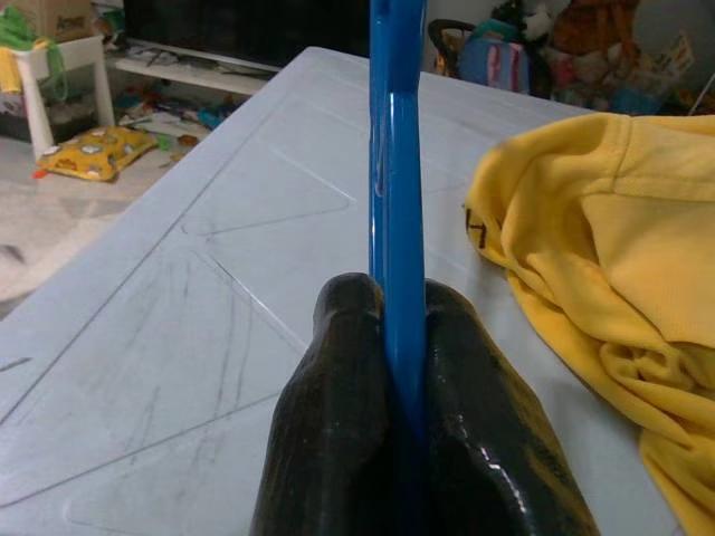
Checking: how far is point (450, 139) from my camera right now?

455 mm

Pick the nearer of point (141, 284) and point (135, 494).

point (135, 494)

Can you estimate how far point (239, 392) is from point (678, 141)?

202 mm

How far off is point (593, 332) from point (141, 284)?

196 mm

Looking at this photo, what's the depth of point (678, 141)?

190 mm

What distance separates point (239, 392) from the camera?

162 mm

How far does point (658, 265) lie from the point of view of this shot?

184 mm

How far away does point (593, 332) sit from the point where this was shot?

194 mm

